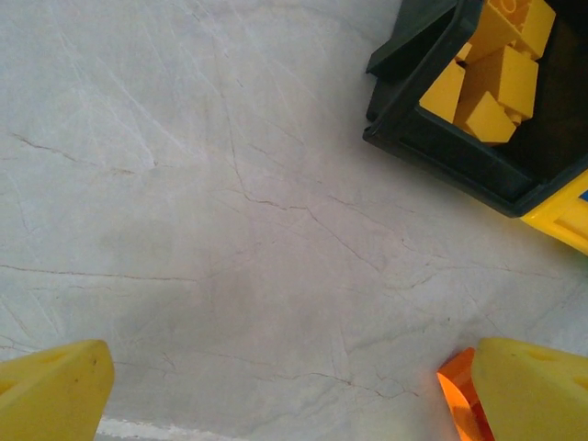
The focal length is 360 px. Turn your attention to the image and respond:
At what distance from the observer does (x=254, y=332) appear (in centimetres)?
18.7

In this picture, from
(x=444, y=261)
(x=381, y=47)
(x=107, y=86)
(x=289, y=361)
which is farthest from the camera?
(x=444, y=261)

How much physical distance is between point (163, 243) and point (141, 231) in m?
0.011

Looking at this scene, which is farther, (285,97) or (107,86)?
(285,97)

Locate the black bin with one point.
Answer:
[441,152]

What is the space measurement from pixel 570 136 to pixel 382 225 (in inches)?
4.77

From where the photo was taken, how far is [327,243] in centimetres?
20.5

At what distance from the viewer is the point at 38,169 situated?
155mm

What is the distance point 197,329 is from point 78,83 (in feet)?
0.417

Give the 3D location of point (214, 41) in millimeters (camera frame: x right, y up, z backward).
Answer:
(-39, 94, -187)

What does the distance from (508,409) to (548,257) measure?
25.1 centimetres

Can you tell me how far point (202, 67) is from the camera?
0.605 ft

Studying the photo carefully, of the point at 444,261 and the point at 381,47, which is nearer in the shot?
the point at 381,47

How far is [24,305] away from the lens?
0.492ft

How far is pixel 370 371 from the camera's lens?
0.694ft

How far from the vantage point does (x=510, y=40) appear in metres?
0.217

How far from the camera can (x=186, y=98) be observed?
181mm

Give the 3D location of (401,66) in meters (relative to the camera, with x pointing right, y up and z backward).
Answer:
(0.064, 0.087, -0.202)
